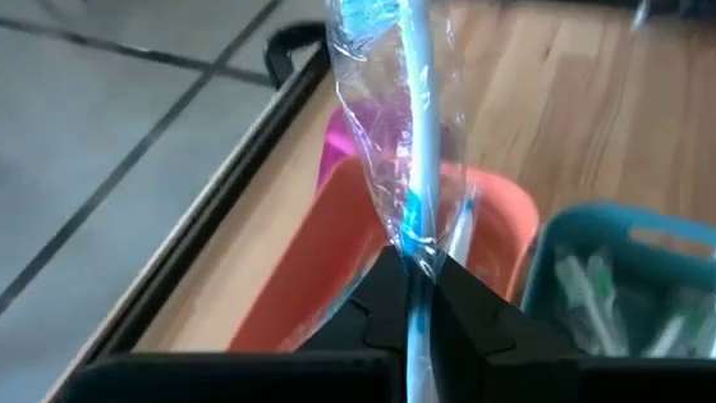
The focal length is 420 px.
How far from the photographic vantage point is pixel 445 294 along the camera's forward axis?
0.077m

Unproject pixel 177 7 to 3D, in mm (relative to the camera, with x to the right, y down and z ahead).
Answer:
(-1176, -1266, 2737)

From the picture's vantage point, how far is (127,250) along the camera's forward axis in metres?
1.673

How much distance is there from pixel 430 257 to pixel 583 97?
0.382m

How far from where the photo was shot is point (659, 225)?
0.767 ft

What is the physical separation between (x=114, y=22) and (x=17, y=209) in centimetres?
147.4

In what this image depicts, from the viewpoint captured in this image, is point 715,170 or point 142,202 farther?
point 142,202

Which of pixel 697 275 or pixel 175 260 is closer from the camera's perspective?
pixel 697 275

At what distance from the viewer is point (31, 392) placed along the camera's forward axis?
142.0 centimetres

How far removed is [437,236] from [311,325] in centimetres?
20.2

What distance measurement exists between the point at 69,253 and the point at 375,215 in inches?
72.37

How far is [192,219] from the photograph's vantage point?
1.287ft

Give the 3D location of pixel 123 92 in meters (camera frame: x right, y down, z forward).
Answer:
(-1.278, -0.593, 2.304)

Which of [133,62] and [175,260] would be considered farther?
[133,62]

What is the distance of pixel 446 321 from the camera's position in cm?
7.4

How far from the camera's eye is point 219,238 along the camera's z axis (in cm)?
39.5

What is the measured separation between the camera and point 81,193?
1.916 metres
